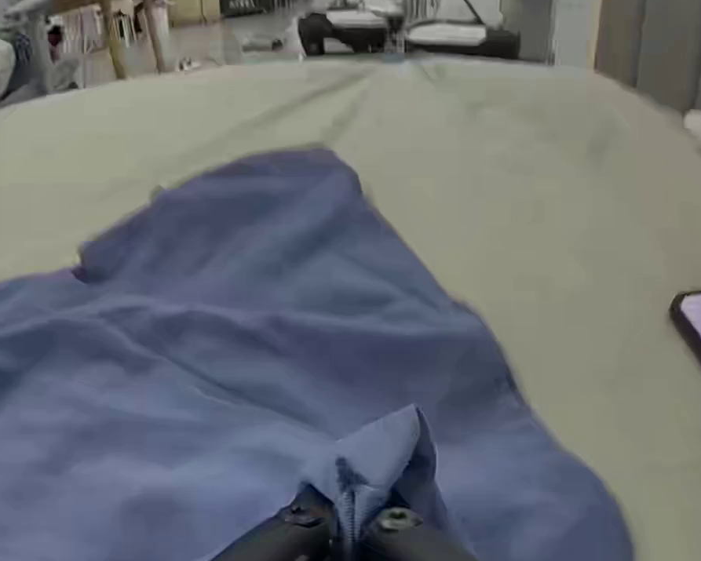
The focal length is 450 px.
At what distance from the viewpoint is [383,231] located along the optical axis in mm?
263

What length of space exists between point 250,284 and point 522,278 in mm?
145

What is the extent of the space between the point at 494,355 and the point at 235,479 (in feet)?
0.365

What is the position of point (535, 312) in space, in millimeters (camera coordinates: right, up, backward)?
(93, -16, -211)

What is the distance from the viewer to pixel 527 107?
50.1cm

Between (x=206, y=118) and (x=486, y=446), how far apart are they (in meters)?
0.459

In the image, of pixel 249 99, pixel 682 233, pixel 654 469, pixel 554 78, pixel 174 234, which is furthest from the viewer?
pixel 554 78

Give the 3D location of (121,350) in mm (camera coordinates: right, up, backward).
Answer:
(-102, -31, -181)

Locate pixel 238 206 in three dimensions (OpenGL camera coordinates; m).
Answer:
(-0.068, 0.045, -0.262)

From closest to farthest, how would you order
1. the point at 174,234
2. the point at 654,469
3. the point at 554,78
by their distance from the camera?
the point at 654,469
the point at 174,234
the point at 554,78

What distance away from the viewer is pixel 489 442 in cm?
14.9

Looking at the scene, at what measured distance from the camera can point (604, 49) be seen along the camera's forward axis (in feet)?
2.308

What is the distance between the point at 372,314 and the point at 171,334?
91 mm

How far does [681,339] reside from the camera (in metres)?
0.191

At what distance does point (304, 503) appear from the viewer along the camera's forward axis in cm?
9.3

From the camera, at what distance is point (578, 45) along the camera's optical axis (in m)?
2.338

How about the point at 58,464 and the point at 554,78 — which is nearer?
the point at 58,464

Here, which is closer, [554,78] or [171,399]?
[171,399]

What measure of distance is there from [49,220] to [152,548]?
28.5cm

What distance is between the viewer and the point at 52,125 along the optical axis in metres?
0.530

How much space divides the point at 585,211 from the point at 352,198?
170 mm

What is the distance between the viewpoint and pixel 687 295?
0.207m

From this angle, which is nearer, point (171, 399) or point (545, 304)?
point (171, 399)
